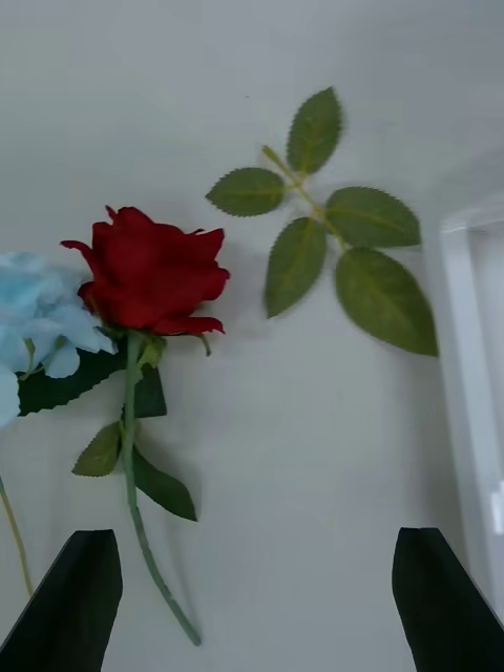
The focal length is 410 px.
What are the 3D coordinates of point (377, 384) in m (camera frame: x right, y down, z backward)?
(0.078, 0.028, -0.247)

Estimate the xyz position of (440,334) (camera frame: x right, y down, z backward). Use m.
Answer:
(0.102, -0.002, -0.216)

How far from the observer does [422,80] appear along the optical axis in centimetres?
21.6

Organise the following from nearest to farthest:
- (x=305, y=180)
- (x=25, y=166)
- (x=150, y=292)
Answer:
1. (x=150, y=292)
2. (x=305, y=180)
3. (x=25, y=166)

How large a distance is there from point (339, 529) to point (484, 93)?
10.43 inches

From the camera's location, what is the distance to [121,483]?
28.7 centimetres

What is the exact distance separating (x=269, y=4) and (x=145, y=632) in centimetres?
42.0

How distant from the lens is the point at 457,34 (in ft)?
0.689

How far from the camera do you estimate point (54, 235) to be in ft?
0.869

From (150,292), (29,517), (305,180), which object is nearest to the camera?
(150,292)

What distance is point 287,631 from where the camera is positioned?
285 mm

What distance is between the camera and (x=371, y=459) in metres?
0.255

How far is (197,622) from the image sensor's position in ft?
0.971

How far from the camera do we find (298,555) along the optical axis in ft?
0.898

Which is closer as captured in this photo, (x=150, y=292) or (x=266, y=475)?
(x=150, y=292)

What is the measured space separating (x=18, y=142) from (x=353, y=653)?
0.404m

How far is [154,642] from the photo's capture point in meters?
0.305

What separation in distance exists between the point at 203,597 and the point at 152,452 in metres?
0.114

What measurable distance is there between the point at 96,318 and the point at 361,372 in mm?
153

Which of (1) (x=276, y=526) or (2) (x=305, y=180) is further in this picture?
(1) (x=276, y=526)

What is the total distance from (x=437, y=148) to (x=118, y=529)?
1.042 feet

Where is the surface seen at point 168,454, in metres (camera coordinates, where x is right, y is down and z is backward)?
(-0.052, 0.079, -0.277)

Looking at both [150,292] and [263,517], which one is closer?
[150,292]
